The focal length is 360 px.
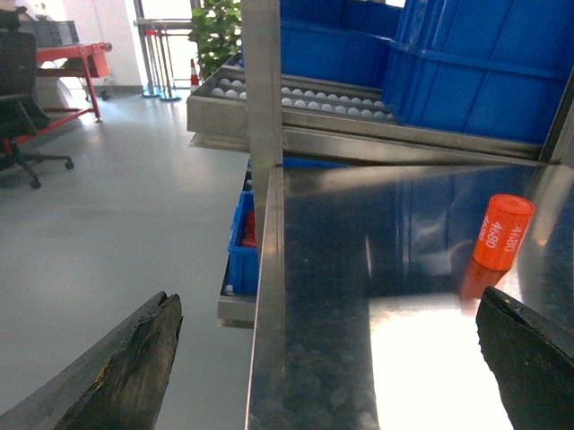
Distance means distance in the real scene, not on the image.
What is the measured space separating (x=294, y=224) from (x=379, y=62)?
0.871 meters

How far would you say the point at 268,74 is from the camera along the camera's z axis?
2.104ft

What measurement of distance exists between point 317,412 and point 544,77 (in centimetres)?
82.5

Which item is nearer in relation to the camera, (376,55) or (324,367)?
(324,367)

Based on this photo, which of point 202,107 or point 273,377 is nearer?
point 273,377

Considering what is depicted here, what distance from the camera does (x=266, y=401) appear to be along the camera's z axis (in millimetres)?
291

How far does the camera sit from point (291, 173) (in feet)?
2.320

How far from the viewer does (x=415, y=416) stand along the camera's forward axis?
28.0cm

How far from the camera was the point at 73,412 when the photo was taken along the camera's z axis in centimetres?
6.0

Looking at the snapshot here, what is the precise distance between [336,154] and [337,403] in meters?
0.536

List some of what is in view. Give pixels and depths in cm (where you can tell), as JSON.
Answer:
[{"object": "grey floor", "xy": [108, 205]}, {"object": "capacitor", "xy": [502, 231], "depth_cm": 41.4}]

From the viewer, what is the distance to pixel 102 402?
6.7 cm

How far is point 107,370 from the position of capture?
0.069 meters

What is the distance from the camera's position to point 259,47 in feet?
2.005

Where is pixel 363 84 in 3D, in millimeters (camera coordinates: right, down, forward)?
(235, -464, 1212)

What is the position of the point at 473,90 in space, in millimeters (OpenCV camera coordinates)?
(386, -283, 771)

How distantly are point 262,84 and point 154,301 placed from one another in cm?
61.9

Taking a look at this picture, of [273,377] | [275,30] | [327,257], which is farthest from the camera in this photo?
[275,30]
